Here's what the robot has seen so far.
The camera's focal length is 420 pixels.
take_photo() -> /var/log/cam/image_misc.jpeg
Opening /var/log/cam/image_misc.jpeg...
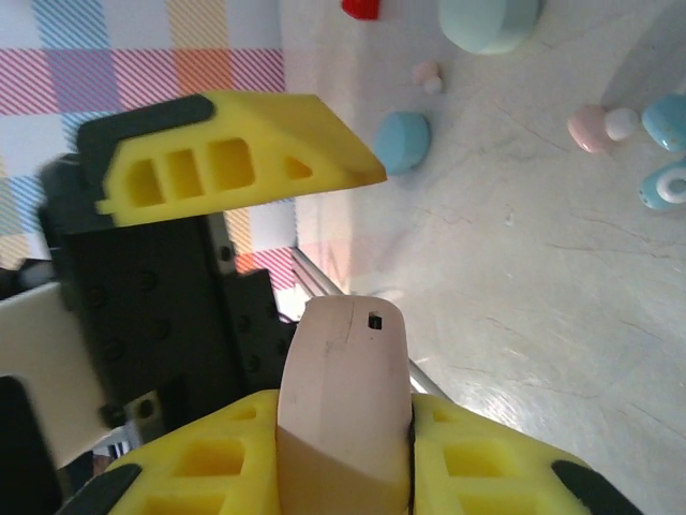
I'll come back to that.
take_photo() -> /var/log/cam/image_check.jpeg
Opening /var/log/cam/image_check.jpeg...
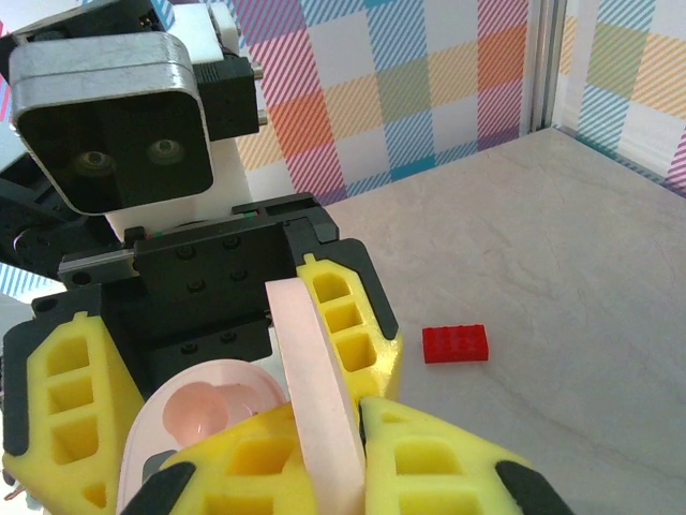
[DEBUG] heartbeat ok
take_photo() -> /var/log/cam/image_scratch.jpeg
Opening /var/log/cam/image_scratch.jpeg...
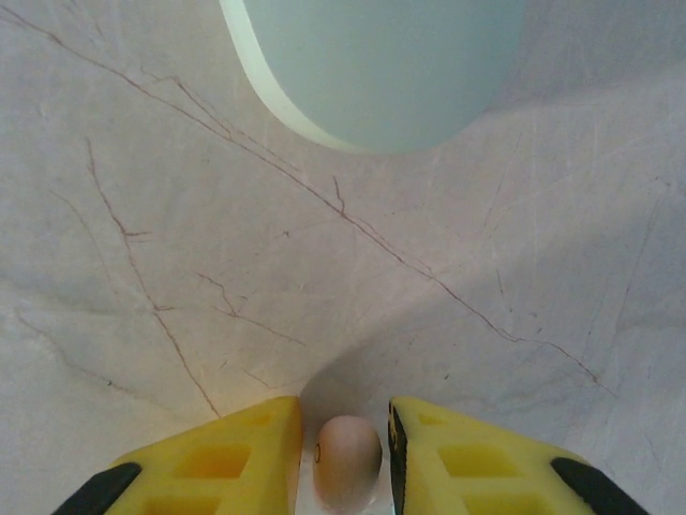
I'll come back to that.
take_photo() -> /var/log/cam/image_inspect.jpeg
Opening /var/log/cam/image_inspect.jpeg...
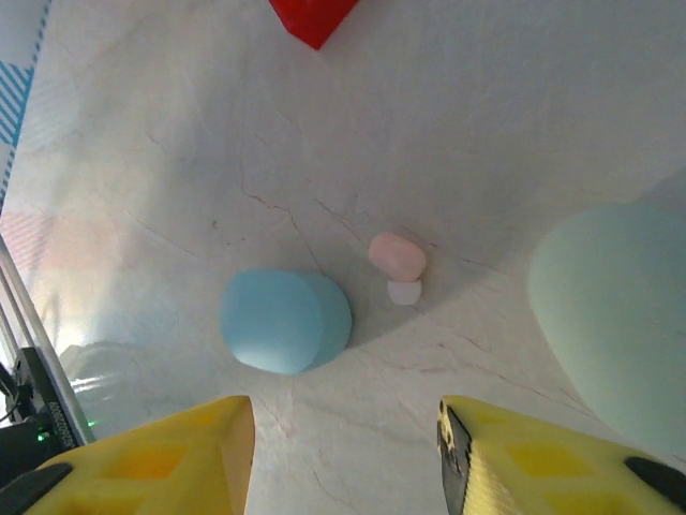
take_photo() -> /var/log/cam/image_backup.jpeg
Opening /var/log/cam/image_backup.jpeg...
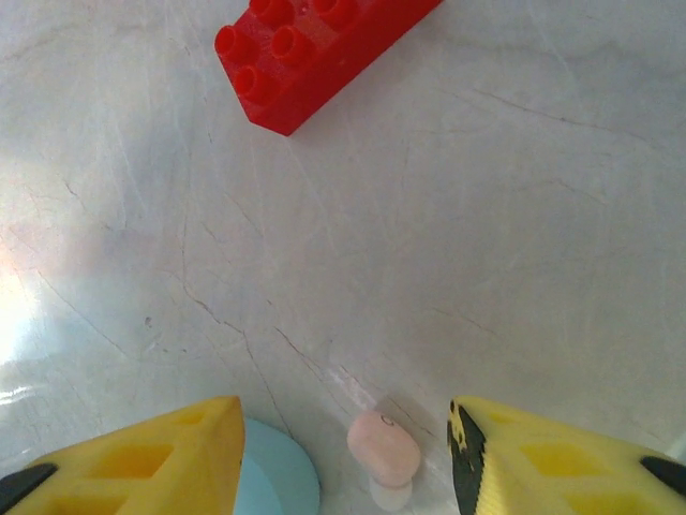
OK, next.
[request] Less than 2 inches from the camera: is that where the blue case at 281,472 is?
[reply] Nope.
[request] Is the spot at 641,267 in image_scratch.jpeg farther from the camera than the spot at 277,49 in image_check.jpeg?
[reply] Nope.
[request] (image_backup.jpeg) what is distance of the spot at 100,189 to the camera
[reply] 7.8 inches.
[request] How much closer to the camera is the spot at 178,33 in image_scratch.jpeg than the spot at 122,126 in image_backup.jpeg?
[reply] 4.9 inches.
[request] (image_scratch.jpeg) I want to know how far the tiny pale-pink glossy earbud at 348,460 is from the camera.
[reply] 3.3 inches.
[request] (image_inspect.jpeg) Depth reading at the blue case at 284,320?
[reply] 6.3 inches.
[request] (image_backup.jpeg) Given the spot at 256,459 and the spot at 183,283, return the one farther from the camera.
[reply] The spot at 183,283.
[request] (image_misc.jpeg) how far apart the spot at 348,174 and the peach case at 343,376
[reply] 1.6 inches.
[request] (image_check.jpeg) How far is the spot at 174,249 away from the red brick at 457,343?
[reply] 13.6 inches.
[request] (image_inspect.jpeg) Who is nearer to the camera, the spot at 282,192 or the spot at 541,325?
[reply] The spot at 541,325.
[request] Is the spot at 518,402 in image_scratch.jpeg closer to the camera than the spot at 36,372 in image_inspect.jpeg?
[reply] Yep.
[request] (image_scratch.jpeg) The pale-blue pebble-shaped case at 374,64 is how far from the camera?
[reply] 2.1 inches.
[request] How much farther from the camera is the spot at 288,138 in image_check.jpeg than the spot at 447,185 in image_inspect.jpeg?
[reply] 20.4 inches.
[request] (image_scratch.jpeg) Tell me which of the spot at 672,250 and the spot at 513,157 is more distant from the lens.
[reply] The spot at 672,250.
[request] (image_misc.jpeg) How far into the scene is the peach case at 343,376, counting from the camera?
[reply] 3.3 inches.
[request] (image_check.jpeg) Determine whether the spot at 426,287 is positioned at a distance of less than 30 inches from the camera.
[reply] Yep.
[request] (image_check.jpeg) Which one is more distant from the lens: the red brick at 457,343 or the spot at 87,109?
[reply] The red brick at 457,343.
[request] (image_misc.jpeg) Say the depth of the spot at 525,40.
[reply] 8.6 inches.
